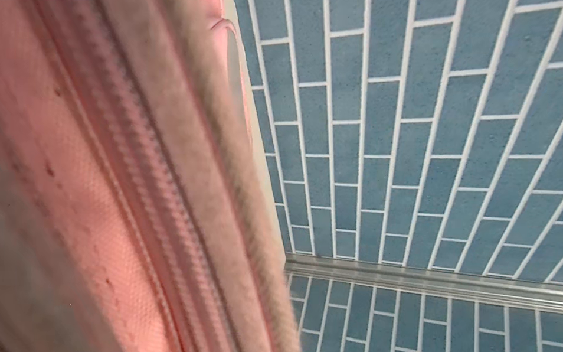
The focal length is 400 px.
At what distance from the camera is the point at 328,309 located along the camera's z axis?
0.86m

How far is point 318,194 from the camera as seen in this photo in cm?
75.7

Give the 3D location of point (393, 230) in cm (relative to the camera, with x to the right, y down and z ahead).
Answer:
(18.5, 9.7, 79.8)

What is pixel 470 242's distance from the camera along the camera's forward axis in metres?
0.79

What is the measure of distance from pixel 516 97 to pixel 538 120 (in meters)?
0.04

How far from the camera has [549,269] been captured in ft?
2.62

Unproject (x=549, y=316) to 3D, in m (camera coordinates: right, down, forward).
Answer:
(0.437, 0.235, 0.830)

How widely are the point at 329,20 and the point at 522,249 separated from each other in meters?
0.49

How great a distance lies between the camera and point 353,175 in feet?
2.33

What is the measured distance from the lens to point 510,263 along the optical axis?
0.81 metres

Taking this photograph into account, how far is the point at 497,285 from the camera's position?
85.0 centimetres

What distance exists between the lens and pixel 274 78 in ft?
1.94

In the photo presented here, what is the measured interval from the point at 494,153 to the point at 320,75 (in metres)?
0.24

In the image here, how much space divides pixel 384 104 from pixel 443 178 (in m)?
0.15

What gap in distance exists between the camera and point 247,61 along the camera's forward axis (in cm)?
57.9

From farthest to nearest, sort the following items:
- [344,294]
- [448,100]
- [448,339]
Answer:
[344,294] → [448,339] → [448,100]

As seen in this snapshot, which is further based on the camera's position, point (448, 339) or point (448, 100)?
point (448, 339)

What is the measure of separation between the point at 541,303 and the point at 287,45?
24.58 inches

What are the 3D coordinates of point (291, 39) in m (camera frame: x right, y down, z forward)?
(0.002, -0.151, 0.547)

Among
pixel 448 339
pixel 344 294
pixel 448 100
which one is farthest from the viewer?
pixel 344 294

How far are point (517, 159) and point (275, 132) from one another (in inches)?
11.97

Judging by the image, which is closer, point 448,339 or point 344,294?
point 448,339
